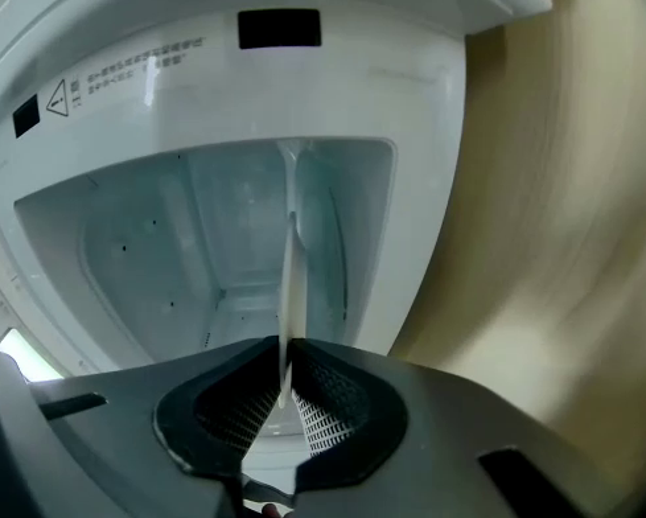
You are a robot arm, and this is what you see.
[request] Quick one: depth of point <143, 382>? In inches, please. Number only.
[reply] 1.8
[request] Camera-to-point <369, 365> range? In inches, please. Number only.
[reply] 3.0
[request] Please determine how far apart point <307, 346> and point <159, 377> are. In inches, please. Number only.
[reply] 2.6
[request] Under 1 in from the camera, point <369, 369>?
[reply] no
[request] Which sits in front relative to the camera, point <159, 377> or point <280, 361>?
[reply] point <159, 377>
